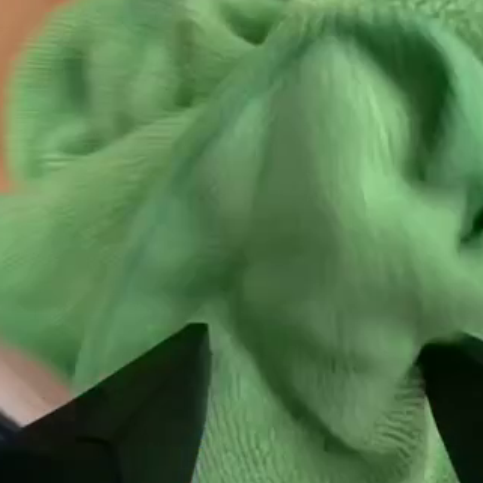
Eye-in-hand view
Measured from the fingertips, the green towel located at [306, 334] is 0.011 metres away.
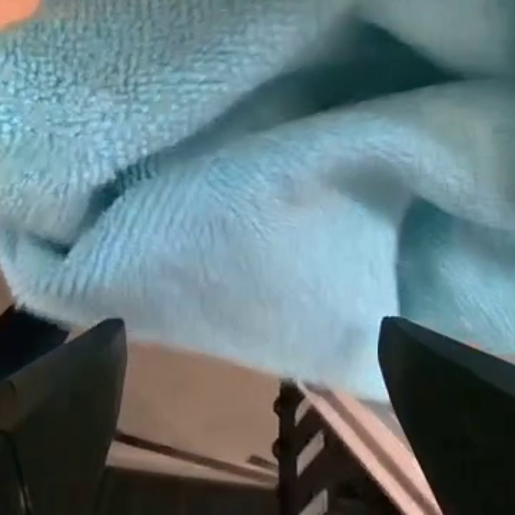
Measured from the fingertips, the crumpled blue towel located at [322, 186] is 0.040 metres away.
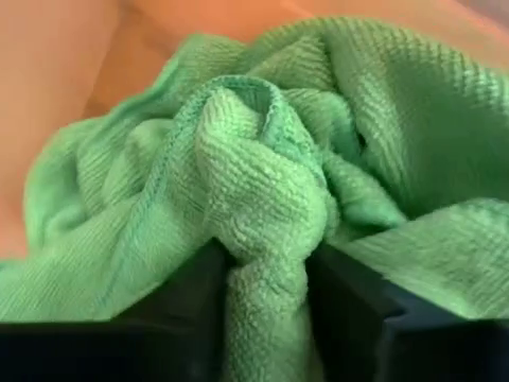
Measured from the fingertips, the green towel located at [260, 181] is 0.031 metres away.
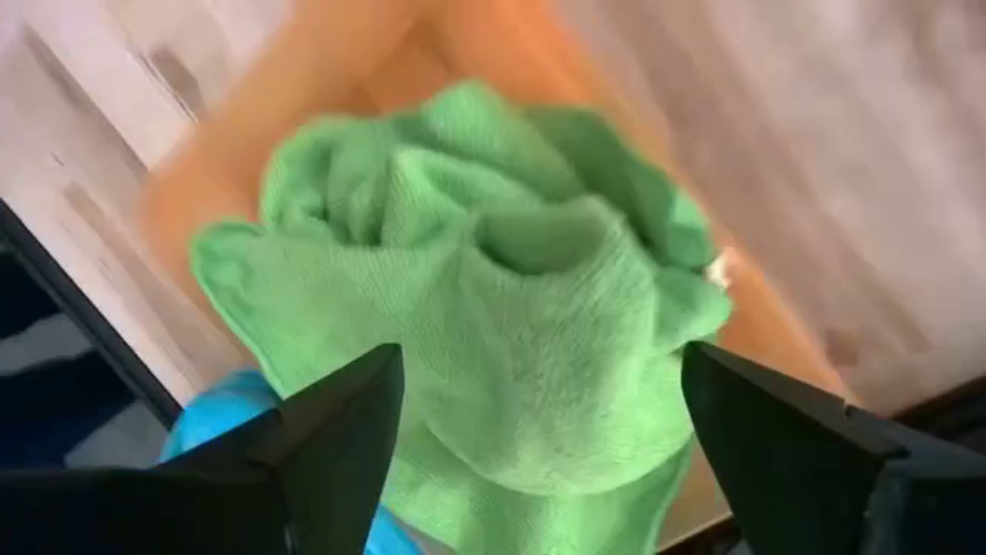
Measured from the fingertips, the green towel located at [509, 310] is 0.051 metres away.
